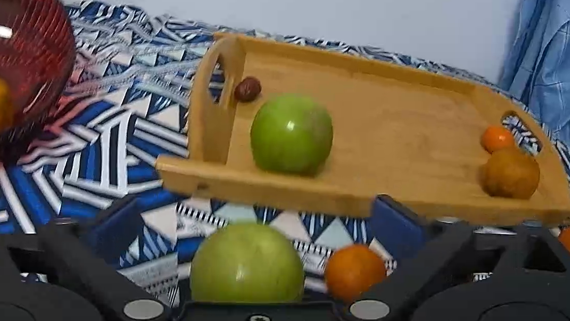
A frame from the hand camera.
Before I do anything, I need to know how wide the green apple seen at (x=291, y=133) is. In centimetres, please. around 5.5 centimetres
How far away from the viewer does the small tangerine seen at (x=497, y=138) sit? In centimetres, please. around 33.3 centimetres
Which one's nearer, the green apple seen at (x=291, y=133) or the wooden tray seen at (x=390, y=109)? the green apple
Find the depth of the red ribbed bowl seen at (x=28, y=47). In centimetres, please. around 32.0 centimetres
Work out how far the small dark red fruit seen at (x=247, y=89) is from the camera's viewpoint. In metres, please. around 0.342 metres
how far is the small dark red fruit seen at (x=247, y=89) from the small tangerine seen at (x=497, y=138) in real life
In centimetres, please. around 25.4 centimetres
